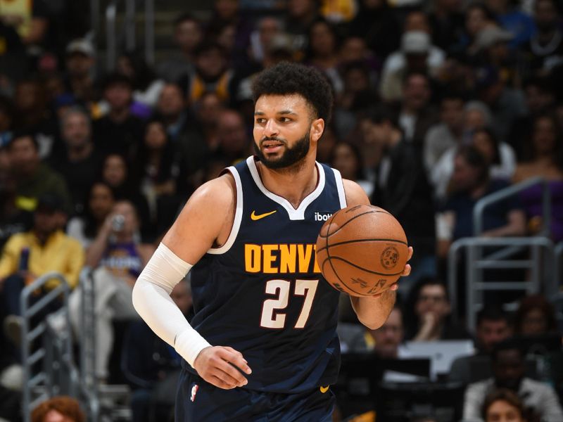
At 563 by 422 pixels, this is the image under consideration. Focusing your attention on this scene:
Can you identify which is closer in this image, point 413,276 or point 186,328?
point 186,328

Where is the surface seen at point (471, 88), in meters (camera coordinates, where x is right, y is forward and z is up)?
(2.14, 22.86, 1.38)

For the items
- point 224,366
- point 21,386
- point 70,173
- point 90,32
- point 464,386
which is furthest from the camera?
point 90,32

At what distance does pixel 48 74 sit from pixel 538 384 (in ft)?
38.0

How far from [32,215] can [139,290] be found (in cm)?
1156

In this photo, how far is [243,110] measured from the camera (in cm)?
2200

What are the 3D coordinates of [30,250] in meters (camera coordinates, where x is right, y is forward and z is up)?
(-2.23, 18.09, -0.35)

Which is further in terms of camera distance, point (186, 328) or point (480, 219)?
point (480, 219)

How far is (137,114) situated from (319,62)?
220 centimetres

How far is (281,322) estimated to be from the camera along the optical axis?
795 centimetres

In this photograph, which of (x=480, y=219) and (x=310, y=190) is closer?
(x=310, y=190)

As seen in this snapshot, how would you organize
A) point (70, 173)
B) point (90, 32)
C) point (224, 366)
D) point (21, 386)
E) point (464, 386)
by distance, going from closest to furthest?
point (224, 366), point (464, 386), point (21, 386), point (70, 173), point (90, 32)

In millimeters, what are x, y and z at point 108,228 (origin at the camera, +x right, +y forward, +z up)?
(-1532, 18000, -152)

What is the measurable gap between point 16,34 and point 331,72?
5030 mm

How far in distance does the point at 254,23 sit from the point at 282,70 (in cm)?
1840

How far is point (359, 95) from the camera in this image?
72.4 feet

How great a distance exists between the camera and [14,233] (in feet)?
62.2

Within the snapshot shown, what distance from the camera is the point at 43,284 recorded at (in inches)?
685

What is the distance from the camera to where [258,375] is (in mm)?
7945

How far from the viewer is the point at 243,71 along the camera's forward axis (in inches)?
911

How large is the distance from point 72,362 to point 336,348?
8694 millimetres

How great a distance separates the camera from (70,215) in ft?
64.8

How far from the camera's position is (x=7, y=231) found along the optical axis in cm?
1895
